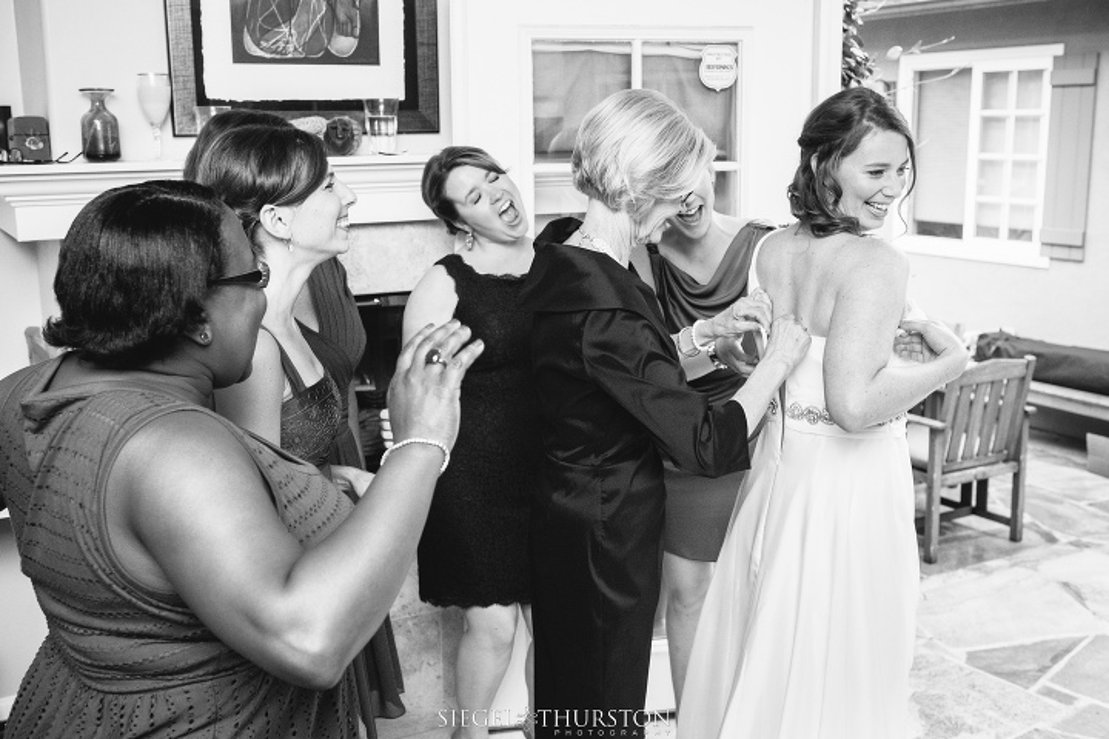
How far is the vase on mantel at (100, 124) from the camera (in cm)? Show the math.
Edges: (97, 87), (101, 162)
Actual span ≈ 19.7 cm
Apparent span = √((101 − 97)² + (162 − 87)²) = 75 px
Focal length ≈ 1110 px
Distance from the camera = focal length × actual span ÷ apparent span = 1110 × 19.7 ÷ 75 = 291.6 cm
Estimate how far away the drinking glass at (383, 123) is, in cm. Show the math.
Edges: (381, 98), (381, 154)
Actual span ≈ 16.4 cm
Apparent span = 154 − 98 = 56 px
Distance from the camera = focal length × actual span ÷ apparent span = 1110 × 16.4 ÷ 56 = 325.1 cm
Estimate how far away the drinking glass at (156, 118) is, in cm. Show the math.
Edges: (155, 72), (155, 157)
Actual span ≈ 22.7 cm
Apparent span = 157 − 72 = 85 px
Distance from the camera = focal length × actual span ÷ apparent span = 1110 × 22.7 ÷ 85 = 296.4 cm
